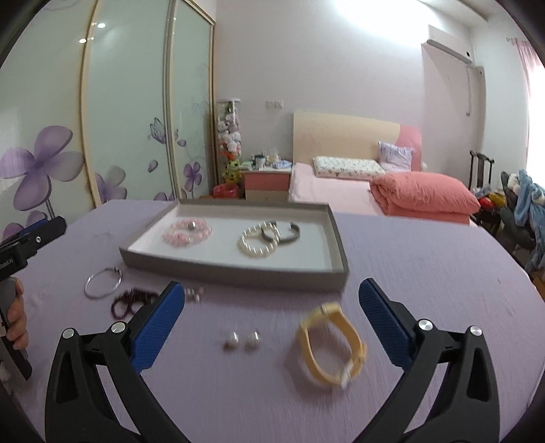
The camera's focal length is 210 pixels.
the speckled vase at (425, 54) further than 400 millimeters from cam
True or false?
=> speckled vase not visible
